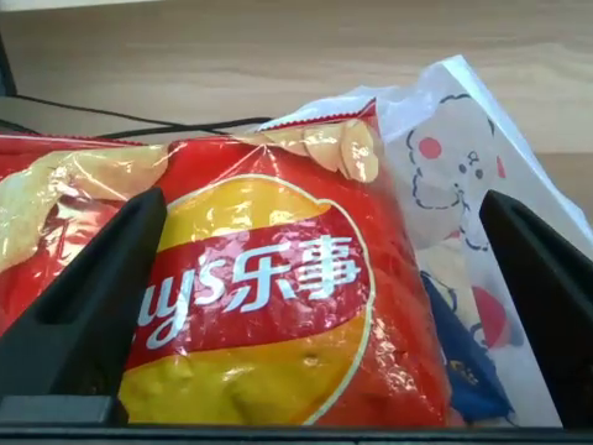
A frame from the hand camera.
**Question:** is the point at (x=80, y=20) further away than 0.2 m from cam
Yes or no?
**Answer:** yes

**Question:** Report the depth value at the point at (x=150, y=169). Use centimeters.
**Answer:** 12.1

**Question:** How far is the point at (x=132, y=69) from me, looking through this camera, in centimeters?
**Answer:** 38.8

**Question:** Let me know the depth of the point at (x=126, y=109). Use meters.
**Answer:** 0.411

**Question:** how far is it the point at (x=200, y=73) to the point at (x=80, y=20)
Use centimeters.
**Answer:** 11.6

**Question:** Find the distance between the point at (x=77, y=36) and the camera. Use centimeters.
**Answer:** 37.5

